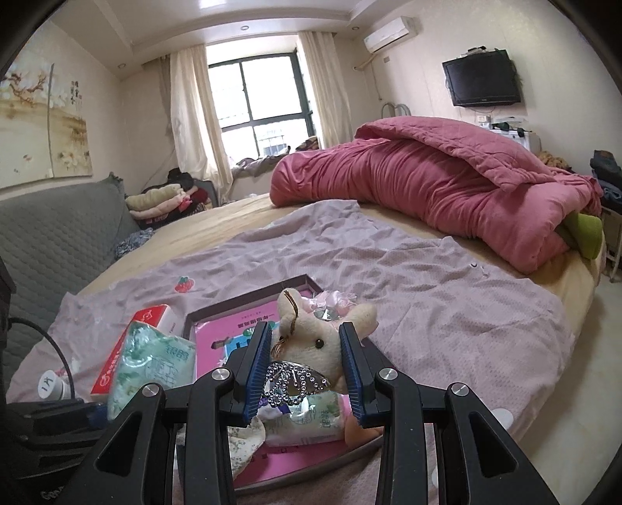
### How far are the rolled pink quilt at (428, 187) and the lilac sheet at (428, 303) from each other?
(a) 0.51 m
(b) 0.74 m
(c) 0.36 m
(c)

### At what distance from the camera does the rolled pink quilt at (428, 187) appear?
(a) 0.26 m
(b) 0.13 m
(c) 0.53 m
(c)

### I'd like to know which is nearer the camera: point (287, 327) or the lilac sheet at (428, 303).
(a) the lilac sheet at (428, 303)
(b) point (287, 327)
(b)

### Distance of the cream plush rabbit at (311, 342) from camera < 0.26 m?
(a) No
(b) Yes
(b)

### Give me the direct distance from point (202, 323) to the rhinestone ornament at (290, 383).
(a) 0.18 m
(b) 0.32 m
(b)

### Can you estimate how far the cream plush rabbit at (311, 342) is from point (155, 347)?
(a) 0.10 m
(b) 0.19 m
(a)

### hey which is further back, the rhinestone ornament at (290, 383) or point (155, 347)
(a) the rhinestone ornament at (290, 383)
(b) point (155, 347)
(b)

